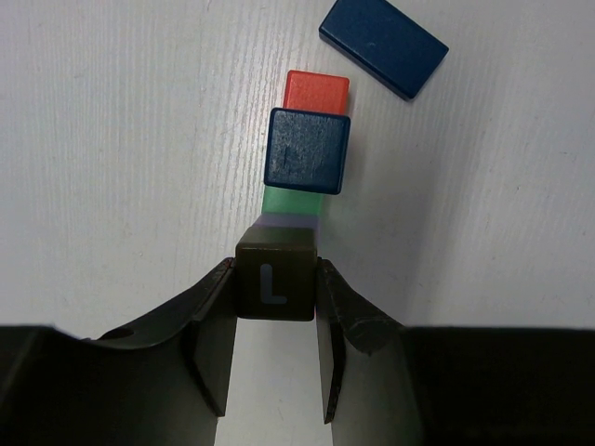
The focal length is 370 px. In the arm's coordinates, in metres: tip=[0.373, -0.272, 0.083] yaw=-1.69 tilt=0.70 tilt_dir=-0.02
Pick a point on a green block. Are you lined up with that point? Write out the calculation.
Green block: at (280, 200)
Where the gripper would land if it went straight down: (277, 267)
Error right in the picture ≈ -0.003 m
Error up in the picture ≈ 0.024 m
Picture right, in the arm's axes = (cos(yaw), sin(yaw)) = (cos(-1.69), sin(-1.69)) = (-0.119, -0.993)
Picture up, in the arm's axes = (-sin(yaw), cos(yaw)) = (0.993, -0.119)
Move = error right × picture right + error up × picture up = -0.003 × (-0.119, -0.993) + 0.024 × (0.993, -0.119) = (0.024, 0.000) m
Goal = tip + move = (0.373, -0.272) + (0.024, 0.000) = (0.397, -0.272) m
Distance to move = √(0.024² + 0.000²) = 0.024 m
Lined up (within 0.02 m)? 0.024 ≥ 0.02, so no
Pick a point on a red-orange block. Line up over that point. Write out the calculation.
Red-orange block: at (310, 92)
Where the gripper would land if it went straight down: (277, 267)
Error right in the picture ≈ 0.012 m
Error up in the picture ≈ 0.075 m
Picture right, in the arm's axes = (cos(yaw), sin(yaw)) = (cos(-1.69), sin(-1.69)) = (-0.119, -0.993)
Picture up, in the arm's axes = (-sin(yaw), cos(yaw)) = (0.993, -0.119)
Move = error right × picture right + error up × picture up = 0.012 × (-0.119, -0.993) + 0.075 × (0.993, -0.119) = (0.073, -0.021) m
Goal = tip + move = (0.373, -0.272) + (0.073, -0.021) = (0.446, -0.293) m
Distance to move = √(0.073² + (-0.021)²) = 0.076 m
Lined up already (within 0.02 m)? 0.076 ≥ 0.02, so no
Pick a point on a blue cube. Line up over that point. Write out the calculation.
Blue cube: at (307, 146)
Where the gripper would land if it went straight down: (277, 267)
Error right in the picture ≈ 0.012 m
Error up in the picture ≈ 0.049 m
Picture right, in the arm's axes = (cos(yaw), sin(yaw)) = (cos(-1.69), sin(-1.69)) = (-0.119, -0.993)
Picture up, in the arm's axes = (-sin(yaw), cos(yaw)) = (0.993, -0.119)
Move = error right × picture right + error up × picture up = 0.012 × (-0.119, -0.993) + 0.049 × (0.993, -0.119) = (0.047, -0.018) m
Goal = tip + move = (0.373, -0.272) + (0.047, -0.018) = (0.420, -0.290) m
Distance to move = √(0.047² + (-0.018)²) = 0.050 m
Lined up already (within 0.02 m)? 0.050 ≥ 0.02, so no
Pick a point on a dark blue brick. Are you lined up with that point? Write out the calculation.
Dark blue brick: at (370, 32)
Where the gripper would land if it went straight down: (277, 267)
Error right in the picture ≈ 0.041 m
Error up in the picture ≈ 0.106 m
Picture right, in the arm's axes = (cos(yaw), sin(yaw)) = (cos(-1.69), sin(-1.69)) = (-0.119, -0.993)
Picture up, in the arm's axes = (-sin(yaw), cos(yaw)) = (0.993, -0.119)
Move = error right × picture right + error up × picture up = 0.041 × (-0.119, -0.993) + 0.106 × (0.993, -0.119) = (0.100, -0.053) m
Goal = tip + move = (0.373, -0.272) + (0.100, -0.053) = (0.473, -0.325) m
Distance to move = √(0.100² + (-0.053)²) = 0.113 m
Lined up (within 0.02 m)? 0.113 ≥ 0.02, so no
